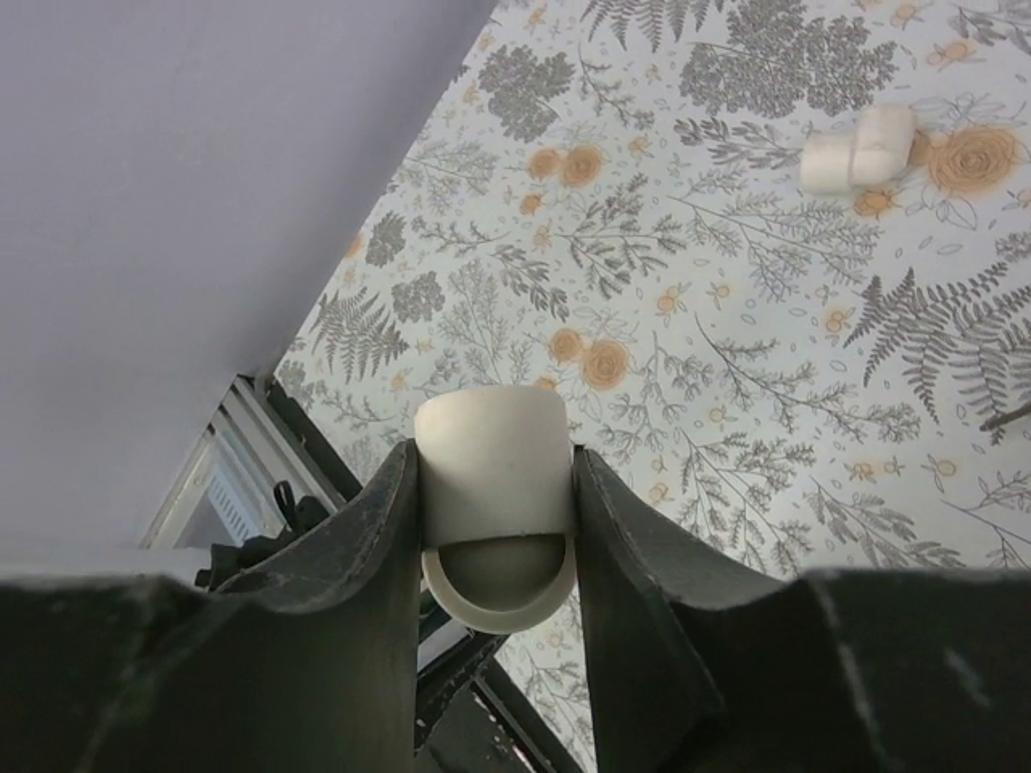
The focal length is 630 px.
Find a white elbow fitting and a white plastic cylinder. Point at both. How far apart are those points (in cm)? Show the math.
White elbow fitting: at (864, 160), depth ~ 38.5 cm
White plastic cylinder: at (495, 451), depth ~ 12.9 cm
Difference across the image ~ 26.8 cm
Depth difference = 38.5 - 12.9 = 25.6 cm
Distance = sqrt(difference across the image**2 + depth difference**2) = sqrt(26.8**2 + 25.6**2) = 37.1 cm
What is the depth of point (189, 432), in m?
0.765
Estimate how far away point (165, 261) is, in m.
0.640
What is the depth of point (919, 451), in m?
0.364
